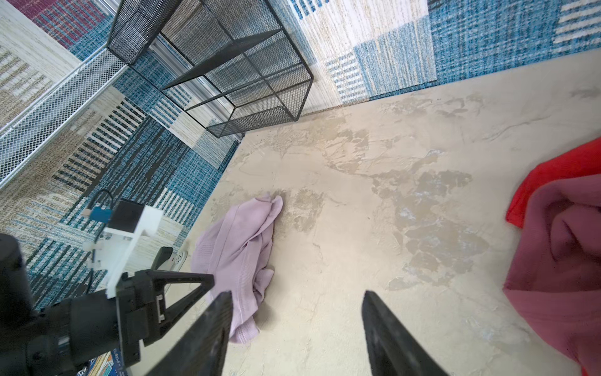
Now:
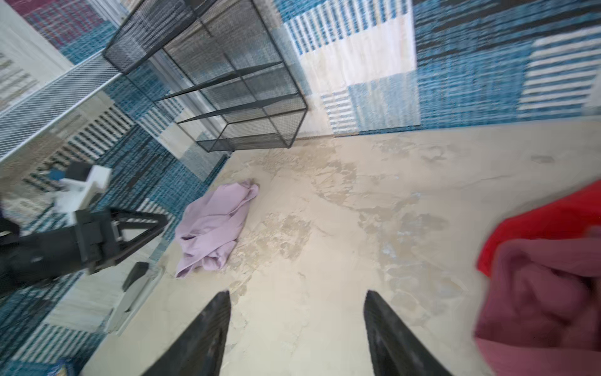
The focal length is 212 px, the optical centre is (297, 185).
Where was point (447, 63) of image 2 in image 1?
[464, 0]
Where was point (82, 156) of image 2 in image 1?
[102, 150]
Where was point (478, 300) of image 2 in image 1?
[509, 253]
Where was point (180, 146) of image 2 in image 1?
[191, 135]
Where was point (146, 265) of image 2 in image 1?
[171, 250]
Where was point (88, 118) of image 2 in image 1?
[103, 114]
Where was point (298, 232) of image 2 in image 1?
[311, 204]
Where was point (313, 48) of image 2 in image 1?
[313, 9]
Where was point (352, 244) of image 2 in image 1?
[367, 210]
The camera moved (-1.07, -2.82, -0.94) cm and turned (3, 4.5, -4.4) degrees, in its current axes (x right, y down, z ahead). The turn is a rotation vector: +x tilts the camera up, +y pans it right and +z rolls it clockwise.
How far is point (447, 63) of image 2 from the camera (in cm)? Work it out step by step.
Match in image 1: (464, 0)
Lens distortion: small, but non-square pixels can throw off triangulation
Depth by eye ≈ 34.2 cm
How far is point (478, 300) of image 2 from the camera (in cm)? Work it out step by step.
Match in image 1: (509, 253)
Lens distortion: small, but non-square pixels can throw off triangulation
Depth by eye ≈ 23.8 cm
